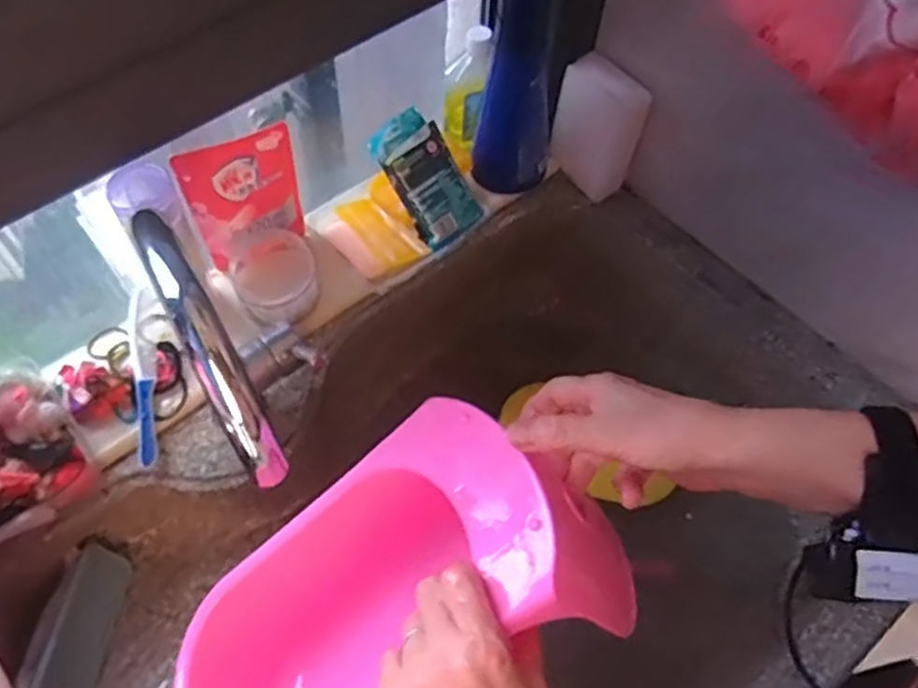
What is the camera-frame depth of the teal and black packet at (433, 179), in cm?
78.6
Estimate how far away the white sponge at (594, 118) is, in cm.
81.0
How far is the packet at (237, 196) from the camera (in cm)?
73.1
